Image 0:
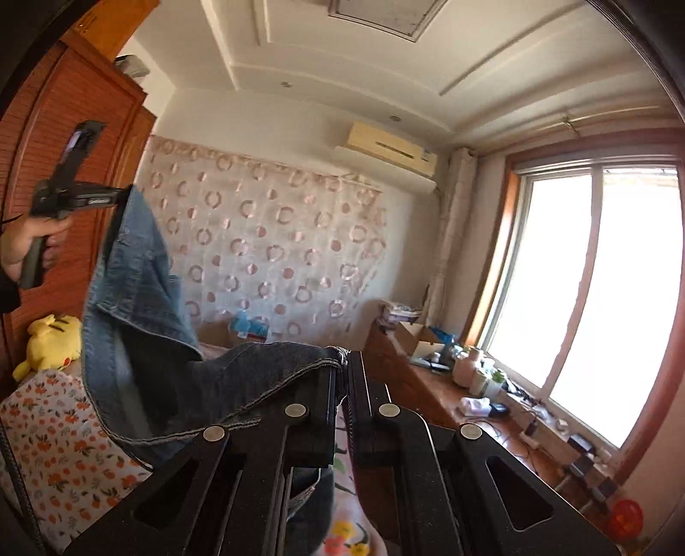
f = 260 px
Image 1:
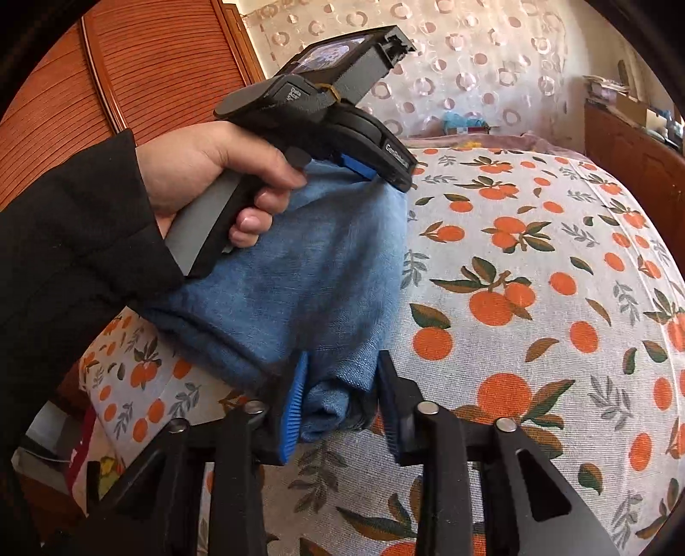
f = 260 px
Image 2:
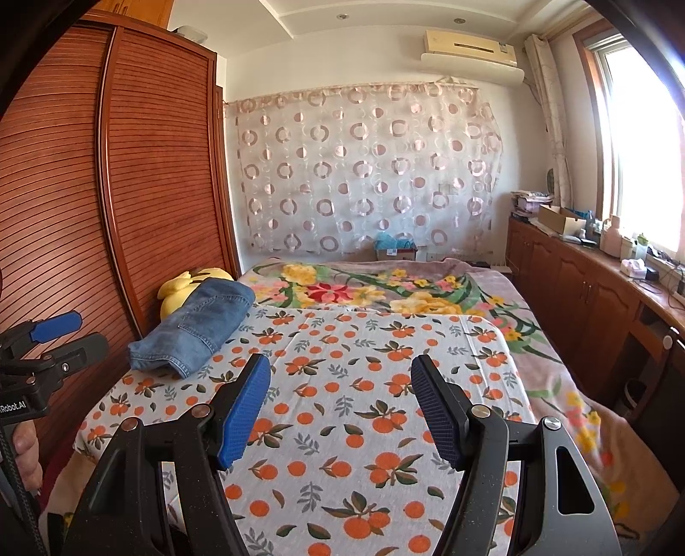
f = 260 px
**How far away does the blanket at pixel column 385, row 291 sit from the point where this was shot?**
1.20 m

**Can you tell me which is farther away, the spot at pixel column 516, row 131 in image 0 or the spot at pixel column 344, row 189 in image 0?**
the spot at pixel column 344, row 189 in image 0

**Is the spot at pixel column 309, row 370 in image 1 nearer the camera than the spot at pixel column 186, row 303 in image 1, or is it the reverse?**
the spot at pixel column 309, row 370 in image 1

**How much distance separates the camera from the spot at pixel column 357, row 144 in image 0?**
1.94 m

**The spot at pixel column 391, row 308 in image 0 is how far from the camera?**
2.16 m

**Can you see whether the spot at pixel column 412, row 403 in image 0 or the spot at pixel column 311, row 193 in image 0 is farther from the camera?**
the spot at pixel column 311, row 193 in image 0

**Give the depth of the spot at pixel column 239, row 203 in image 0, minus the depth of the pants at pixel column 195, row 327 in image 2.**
1.56 m

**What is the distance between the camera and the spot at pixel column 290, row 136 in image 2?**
1.97 m

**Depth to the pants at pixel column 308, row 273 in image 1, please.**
0.16 m

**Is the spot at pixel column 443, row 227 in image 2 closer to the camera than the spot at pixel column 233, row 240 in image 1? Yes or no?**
no

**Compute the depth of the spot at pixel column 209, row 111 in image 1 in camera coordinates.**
0.76 m

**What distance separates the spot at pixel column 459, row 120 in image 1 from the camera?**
1.45 m

